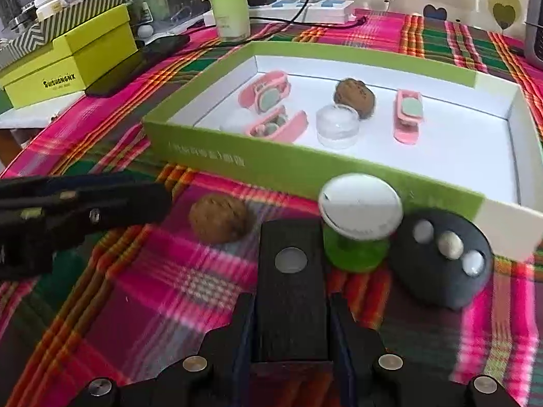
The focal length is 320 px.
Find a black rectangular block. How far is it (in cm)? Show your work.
Pixel: (292, 290)
Edges: (256, 290), (325, 290)
Size in the image = 325 - 256 = 69 px
Actual size ≈ 2.6 cm
Depth = focal length × actual size / size in the image = 320 × 2.6 / 69 = 12.1 cm
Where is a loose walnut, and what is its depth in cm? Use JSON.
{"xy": [219, 218], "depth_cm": 14.8}
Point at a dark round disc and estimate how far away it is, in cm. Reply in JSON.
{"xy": [444, 257], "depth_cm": 11.9}
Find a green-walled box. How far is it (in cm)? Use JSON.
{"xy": [238, 150], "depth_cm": 16.7}
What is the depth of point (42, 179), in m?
0.133
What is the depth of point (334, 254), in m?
0.140
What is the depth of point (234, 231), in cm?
15.3
